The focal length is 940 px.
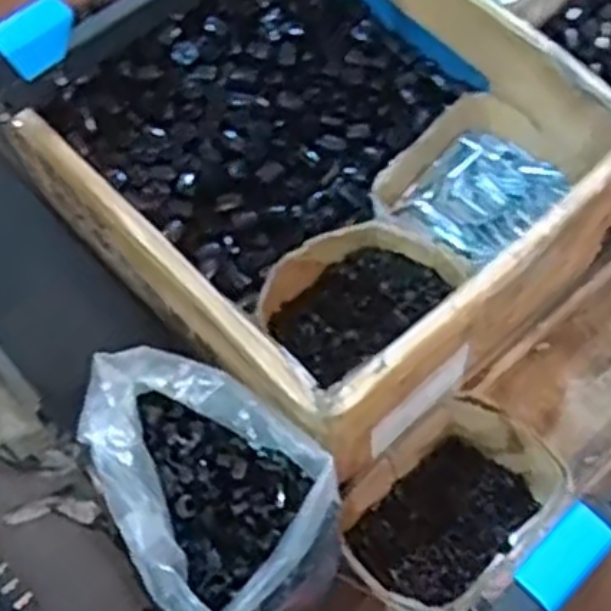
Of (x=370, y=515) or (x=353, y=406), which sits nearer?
(x=353, y=406)

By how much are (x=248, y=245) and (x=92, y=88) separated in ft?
0.645

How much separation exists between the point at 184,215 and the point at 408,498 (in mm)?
307

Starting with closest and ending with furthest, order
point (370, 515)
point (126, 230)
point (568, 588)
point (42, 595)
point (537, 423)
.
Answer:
point (568, 588), point (42, 595), point (126, 230), point (370, 515), point (537, 423)

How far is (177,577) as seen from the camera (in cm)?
57.2

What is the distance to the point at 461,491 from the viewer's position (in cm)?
74.8

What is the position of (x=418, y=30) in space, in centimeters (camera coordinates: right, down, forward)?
(10.5, -25.6, 86.5)

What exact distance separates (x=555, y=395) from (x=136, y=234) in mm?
401

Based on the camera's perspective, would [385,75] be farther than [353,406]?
Yes

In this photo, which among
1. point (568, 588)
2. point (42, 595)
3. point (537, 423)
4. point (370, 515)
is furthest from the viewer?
point (537, 423)

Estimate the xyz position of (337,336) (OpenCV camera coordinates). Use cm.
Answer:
(2.8, 2.5, 77.8)

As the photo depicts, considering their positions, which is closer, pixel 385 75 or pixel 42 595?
pixel 42 595

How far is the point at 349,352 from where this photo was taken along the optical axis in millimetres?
767

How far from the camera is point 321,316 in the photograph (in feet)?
2.564

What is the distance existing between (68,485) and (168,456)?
0.068 m

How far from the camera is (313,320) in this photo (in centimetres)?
78.2

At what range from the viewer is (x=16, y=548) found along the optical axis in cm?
56.5

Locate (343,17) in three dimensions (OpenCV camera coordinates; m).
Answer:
(0.036, -0.271, 0.880)

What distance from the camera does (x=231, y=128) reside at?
86.1 cm

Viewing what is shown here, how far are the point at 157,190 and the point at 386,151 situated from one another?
8.12 inches

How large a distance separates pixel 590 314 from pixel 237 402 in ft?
1.260

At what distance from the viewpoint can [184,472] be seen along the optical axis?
0.646m

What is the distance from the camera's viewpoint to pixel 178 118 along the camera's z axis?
34.03 inches
